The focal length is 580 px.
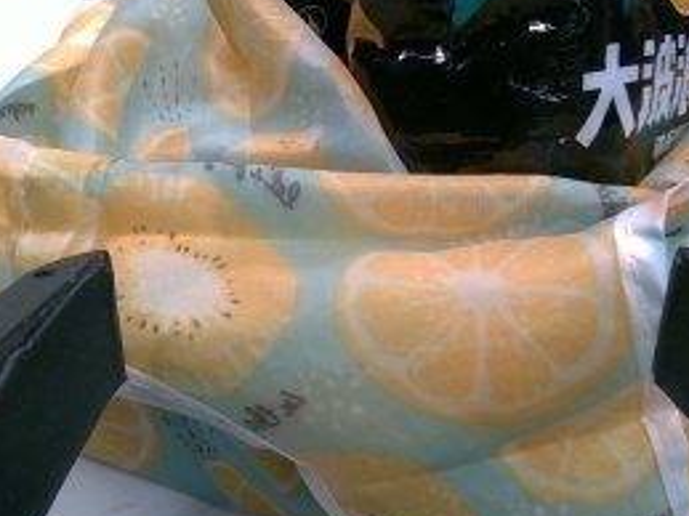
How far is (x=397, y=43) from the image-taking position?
137 mm

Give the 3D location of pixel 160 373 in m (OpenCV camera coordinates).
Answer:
(-0.030, 0.019, 0.094)

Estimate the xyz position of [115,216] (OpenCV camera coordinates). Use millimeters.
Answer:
(-41, -8, 103)

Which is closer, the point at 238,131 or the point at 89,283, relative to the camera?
the point at 89,283

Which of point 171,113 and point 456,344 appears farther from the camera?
point 171,113

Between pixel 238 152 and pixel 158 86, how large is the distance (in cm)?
3.0

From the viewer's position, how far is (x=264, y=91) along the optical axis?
0.518 feet

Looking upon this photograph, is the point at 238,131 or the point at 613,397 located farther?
the point at 238,131

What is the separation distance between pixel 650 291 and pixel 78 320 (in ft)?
0.28

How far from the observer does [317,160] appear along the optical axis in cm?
14.3

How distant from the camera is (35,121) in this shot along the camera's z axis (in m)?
0.15

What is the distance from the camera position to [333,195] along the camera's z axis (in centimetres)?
10.3

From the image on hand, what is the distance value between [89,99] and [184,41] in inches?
1.26

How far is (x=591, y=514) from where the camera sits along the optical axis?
4.24 inches

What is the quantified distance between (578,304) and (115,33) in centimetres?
13.0

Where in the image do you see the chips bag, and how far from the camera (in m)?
(538, 62), 0.126 m

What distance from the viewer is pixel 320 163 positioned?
142 millimetres

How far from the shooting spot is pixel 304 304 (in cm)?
10.6
